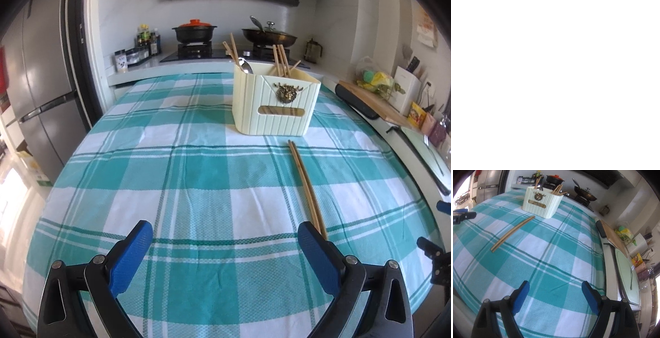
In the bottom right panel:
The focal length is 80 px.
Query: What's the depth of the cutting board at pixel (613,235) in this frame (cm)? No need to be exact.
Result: Around 41 cm.
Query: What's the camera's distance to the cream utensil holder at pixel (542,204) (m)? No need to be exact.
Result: Around 0.28 m.
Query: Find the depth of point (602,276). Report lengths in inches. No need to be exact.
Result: I'd say 11 in.
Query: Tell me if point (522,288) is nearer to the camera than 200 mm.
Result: Yes.
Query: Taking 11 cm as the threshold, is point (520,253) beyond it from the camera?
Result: Yes.
